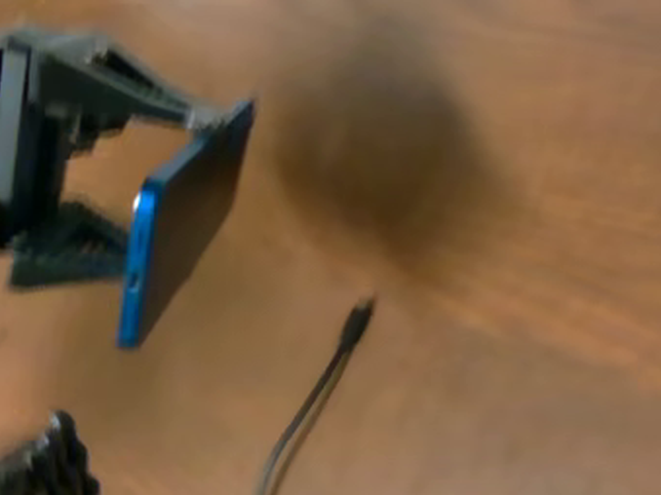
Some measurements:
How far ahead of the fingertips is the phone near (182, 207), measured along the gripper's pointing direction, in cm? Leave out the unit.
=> 16.6
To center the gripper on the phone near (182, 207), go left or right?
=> left
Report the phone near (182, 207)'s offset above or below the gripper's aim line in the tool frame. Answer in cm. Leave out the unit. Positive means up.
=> -2.9
